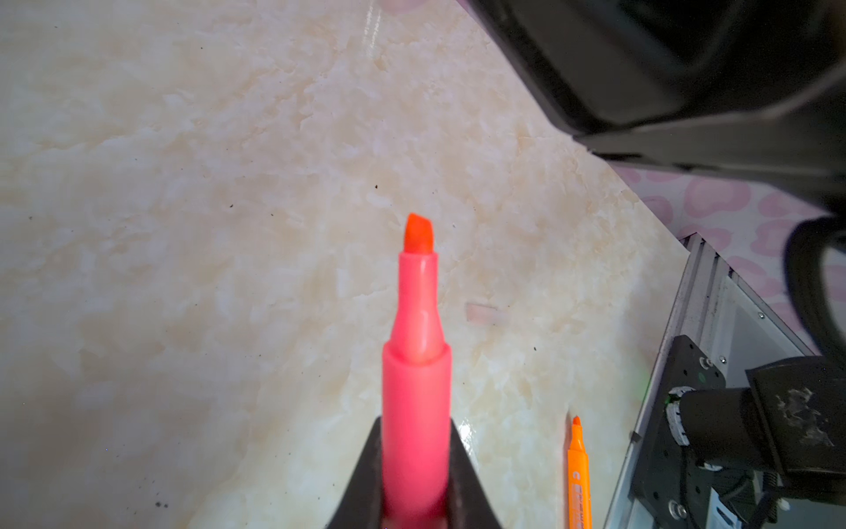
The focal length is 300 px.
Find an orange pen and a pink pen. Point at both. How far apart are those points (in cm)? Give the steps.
Orange pen: pixel (577, 456), depth ~ 24.8 cm
Pink pen: pixel (421, 437), depth ~ 5.9 cm
Gap across the image ~ 18.2 cm
Depth gap = 24.8 - 5.9 = 18.9 cm
Distance = sqrt(gap across the image**2 + depth gap**2) = sqrt(18.2**2 + 18.9**2) = 26.2 cm
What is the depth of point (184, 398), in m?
0.182
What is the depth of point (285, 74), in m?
0.306
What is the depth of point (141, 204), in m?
0.214
